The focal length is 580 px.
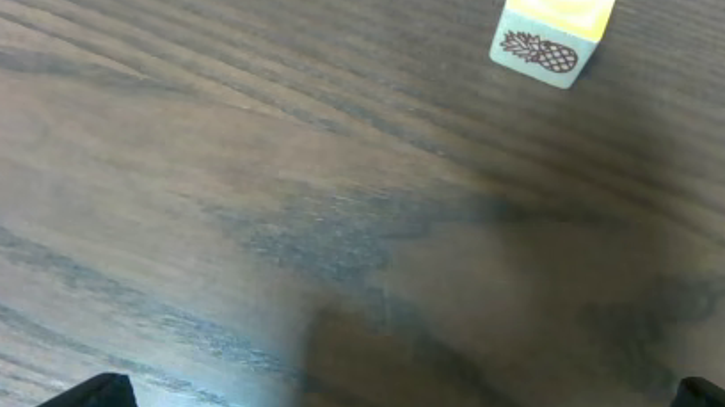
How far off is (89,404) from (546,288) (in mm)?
129

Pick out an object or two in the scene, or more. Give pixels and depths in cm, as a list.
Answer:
- yellow block (557, 9): 16.6 cm

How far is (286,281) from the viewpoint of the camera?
0.176 metres

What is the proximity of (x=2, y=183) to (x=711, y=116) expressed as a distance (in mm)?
232

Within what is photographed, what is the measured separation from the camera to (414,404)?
164 millimetres

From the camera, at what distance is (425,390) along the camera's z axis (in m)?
0.165

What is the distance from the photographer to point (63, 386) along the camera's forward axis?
16.9cm

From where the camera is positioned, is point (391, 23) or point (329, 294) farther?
point (391, 23)

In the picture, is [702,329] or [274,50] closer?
[702,329]

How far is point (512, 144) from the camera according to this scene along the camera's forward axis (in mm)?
186

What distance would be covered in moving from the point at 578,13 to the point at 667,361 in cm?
10.6

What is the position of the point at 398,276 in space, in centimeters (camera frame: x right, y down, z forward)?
(1.1, 2.2, 17.5)

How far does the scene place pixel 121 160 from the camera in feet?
0.619

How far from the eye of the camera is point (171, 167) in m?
0.187

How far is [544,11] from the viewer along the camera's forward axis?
166mm

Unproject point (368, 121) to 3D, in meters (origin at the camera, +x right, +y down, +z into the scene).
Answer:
(0.002, -0.027, 0.190)

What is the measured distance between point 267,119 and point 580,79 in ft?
0.348
